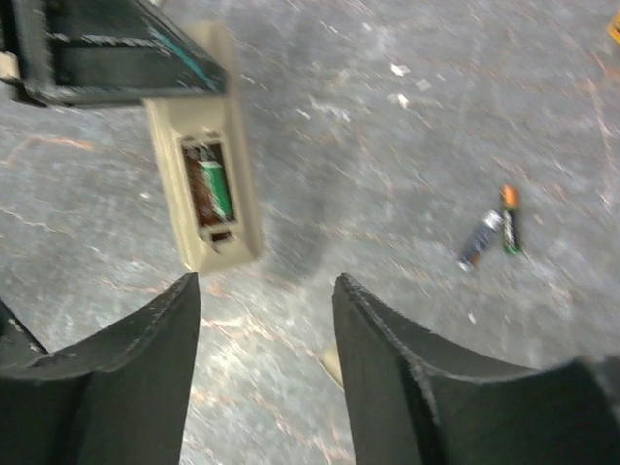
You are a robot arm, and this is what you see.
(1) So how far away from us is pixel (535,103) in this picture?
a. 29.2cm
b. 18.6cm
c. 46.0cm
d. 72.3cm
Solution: a.
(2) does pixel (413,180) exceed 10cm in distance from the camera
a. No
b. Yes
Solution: b.
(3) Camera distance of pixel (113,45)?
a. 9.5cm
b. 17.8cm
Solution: b.
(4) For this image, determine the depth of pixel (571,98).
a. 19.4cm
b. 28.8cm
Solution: b.
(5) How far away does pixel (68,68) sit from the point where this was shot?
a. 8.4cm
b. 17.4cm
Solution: b.
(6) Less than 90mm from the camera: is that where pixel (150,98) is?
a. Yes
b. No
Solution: b.
